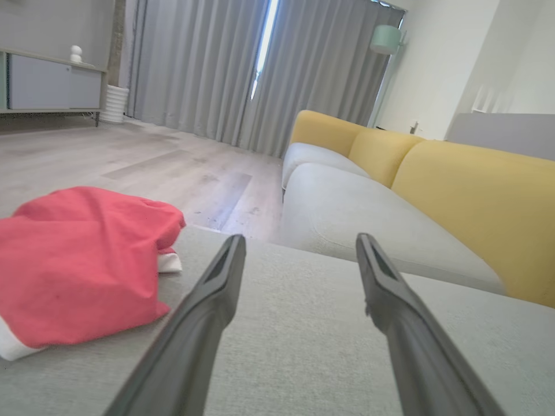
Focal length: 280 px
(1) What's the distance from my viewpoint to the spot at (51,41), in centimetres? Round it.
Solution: approximately 229 centimetres
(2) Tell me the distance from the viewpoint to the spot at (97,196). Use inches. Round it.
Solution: approximately 11 inches
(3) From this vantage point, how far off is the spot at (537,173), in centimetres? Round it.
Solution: approximately 75 centimetres
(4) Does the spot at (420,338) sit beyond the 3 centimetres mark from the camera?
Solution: yep
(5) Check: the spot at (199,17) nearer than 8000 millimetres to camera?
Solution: yep
